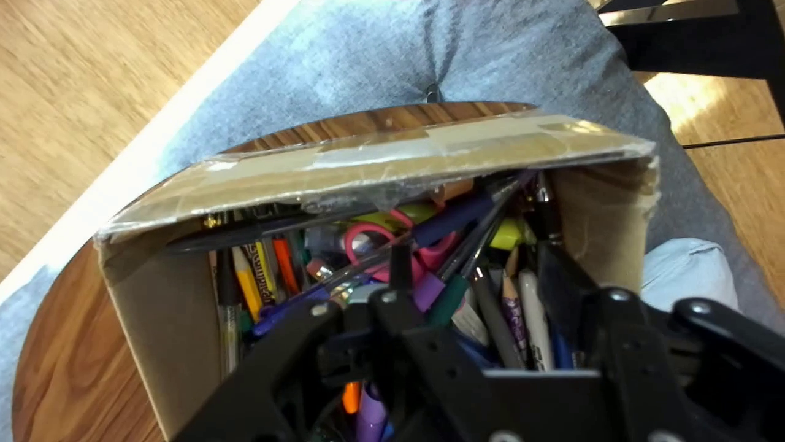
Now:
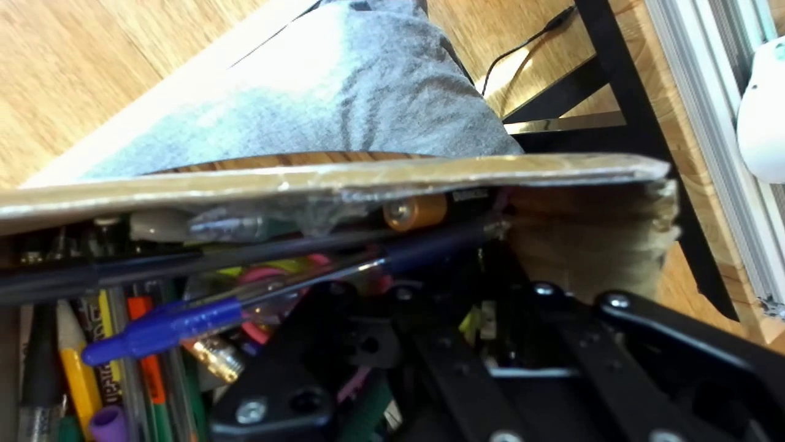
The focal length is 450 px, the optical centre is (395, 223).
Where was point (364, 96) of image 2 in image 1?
[446, 4]
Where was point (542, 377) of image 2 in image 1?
on the gripper
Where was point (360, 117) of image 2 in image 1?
[442, 27]
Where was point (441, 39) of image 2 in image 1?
out of view
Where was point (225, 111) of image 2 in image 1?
[316, 33]
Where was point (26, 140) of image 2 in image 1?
[151, 67]
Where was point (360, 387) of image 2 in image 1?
on the gripper
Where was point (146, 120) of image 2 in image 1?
[248, 47]
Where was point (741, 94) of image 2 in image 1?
out of view
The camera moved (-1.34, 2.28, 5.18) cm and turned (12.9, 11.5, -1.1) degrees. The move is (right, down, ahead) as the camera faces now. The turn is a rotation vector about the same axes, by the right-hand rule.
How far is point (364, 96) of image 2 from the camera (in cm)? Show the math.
Same point in image 1: (446, 4)
Lens distortion: small
Without the rotation = (446, 4) rotated by (-12.9, -11.5, 1.1) degrees = (358, 119)
Disparity in y = 119 - 96 = 23 px
Pixels from centre = 119 - 223 = -104 px
Depth = (focal length * move down - pixels from centre * move ahead) / disparity = (450 * 2.28 - (-104) * 5.18) / 23 = (1026 - (-538.72)) / 23 = 1564.72 / 23 = 68.0 cm
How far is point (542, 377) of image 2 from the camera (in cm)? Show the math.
Same point in image 1: it moves with the camera, so can't triangulate
Estimated depth ≈ 9.5 cm
